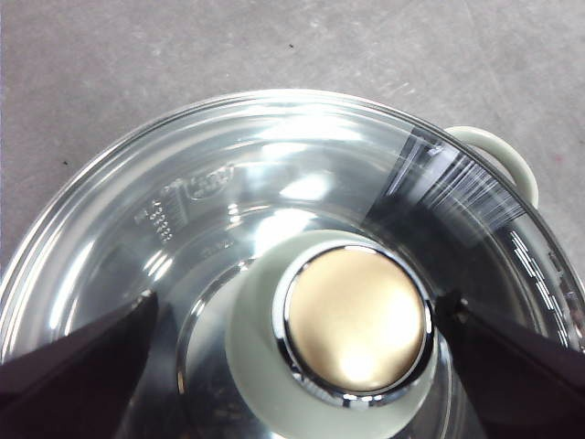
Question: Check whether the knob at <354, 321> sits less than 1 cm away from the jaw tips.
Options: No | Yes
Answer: No

